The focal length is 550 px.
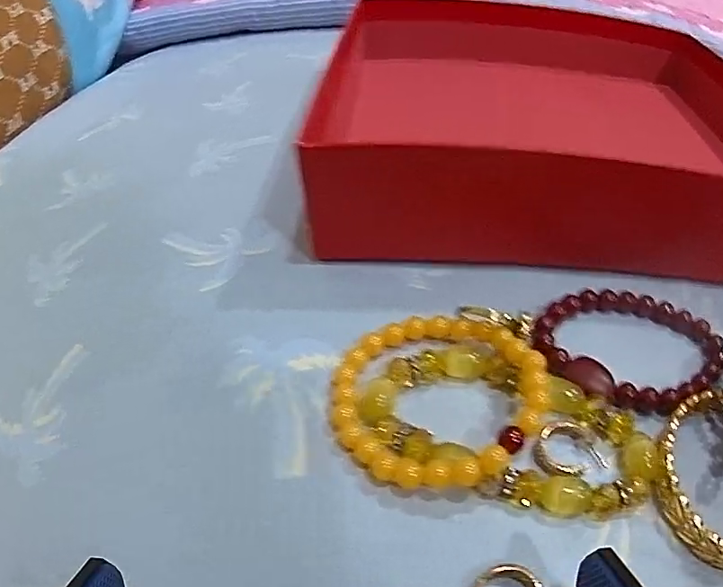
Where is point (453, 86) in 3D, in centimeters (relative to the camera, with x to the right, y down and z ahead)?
(5.7, -13.2, 32.9)

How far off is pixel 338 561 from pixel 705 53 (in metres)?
0.379

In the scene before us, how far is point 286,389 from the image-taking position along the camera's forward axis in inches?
6.43

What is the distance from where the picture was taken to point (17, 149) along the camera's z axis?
321 mm

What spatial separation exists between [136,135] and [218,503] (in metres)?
0.262

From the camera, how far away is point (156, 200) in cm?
25.3

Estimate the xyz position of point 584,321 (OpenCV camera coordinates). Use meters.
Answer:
(0.076, 0.007, 0.179)

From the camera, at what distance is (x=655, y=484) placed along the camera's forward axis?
13.0 cm

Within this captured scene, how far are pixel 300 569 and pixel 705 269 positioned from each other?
18.0cm

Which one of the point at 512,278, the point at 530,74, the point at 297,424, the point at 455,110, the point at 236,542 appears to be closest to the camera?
the point at 236,542

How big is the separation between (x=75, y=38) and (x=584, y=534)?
0.485m

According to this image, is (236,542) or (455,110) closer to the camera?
(236,542)

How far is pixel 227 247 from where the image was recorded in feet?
0.719

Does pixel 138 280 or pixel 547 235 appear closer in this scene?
pixel 547 235

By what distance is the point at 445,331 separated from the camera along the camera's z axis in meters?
0.171

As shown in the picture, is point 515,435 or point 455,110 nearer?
point 515,435

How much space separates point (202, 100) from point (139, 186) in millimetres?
116

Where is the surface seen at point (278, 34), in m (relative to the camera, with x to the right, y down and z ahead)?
(-0.072, -0.239, 0.462)

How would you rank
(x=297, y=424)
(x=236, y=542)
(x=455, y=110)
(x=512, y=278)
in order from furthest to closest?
(x=455, y=110)
(x=512, y=278)
(x=297, y=424)
(x=236, y=542)

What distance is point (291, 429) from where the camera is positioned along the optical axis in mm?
152

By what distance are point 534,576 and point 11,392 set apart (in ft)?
0.589

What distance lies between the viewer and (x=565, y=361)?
161 mm

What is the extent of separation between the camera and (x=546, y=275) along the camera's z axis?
19.7 cm
